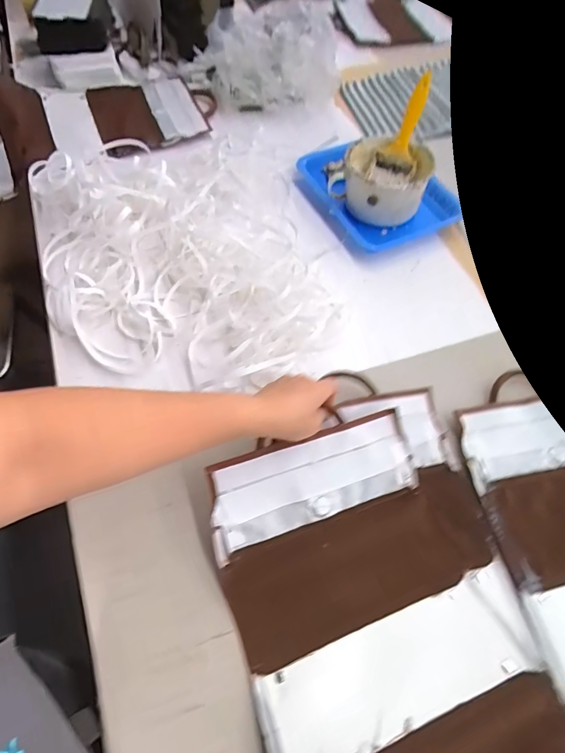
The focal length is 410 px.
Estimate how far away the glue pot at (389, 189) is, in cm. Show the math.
Edge pixels: (344, 171), (434, 171)
Actual size across the view: about 15.5 cm
Size in pixels = 434 - 344 = 90 px
Depth = focal length * actual size / size in pixels = 410 * 15.5 / 90 = 70.6 cm
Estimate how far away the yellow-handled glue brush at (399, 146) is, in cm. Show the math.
Edge pixels: (425, 71), (407, 174)
Actual size across the view: about 16.8 cm
Size in pixels = sqrt((425 - 407)^2 + (174 - 71)^2) = 105 px
Depth = focal length * actual size / size in pixels = 410 * 16.8 / 105 = 65.6 cm
